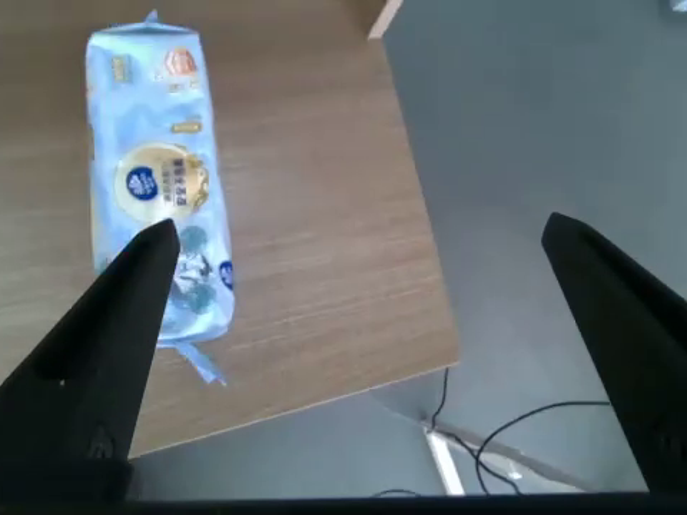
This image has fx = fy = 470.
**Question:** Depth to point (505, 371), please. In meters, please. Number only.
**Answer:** 1.27

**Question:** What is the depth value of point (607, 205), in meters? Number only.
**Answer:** 1.43

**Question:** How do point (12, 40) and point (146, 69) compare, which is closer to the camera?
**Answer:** point (146, 69)

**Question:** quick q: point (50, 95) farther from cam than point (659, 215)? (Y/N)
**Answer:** N

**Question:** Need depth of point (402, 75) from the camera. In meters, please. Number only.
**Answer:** 1.28

